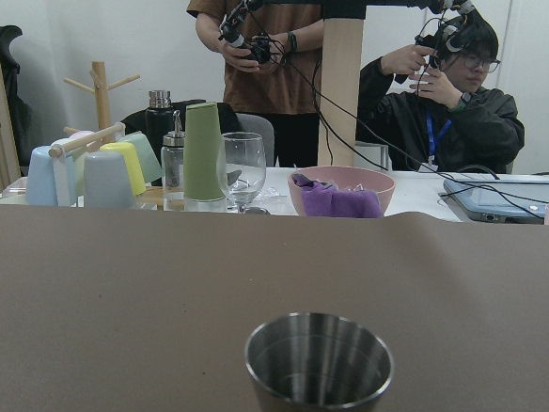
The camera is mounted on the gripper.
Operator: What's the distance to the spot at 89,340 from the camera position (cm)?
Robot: 32.9cm
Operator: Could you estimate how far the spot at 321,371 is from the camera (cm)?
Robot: 16.1cm
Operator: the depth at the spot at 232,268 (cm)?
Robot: 44.3cm
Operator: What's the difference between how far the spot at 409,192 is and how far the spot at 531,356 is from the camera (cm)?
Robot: 74.6cm
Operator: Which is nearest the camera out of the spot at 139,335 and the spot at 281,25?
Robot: The spot at 139,335
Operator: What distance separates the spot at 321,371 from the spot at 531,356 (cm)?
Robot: 24.0cm
